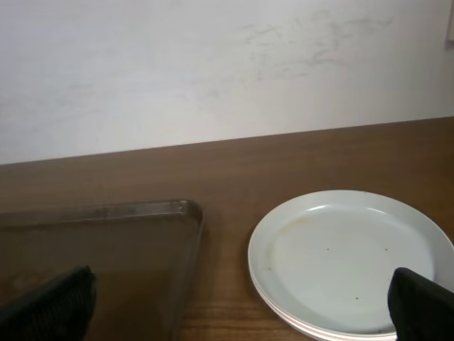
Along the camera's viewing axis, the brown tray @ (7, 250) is 15.8 in out.
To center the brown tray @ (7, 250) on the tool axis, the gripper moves 12.2 in left and 7.6 in down.
